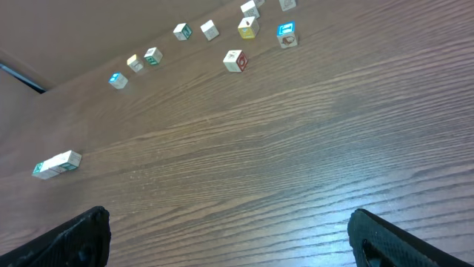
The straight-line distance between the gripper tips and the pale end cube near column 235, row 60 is 38 cm.
